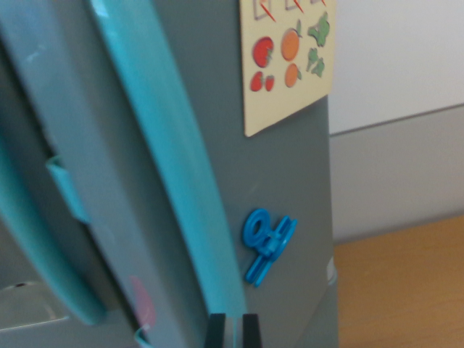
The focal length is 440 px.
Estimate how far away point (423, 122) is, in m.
0.521
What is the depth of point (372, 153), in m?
0.540
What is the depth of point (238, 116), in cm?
20.9
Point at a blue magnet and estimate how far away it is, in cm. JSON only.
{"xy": [270, 243], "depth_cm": 24.8}
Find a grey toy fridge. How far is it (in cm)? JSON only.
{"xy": [138, 109], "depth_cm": 14.9}
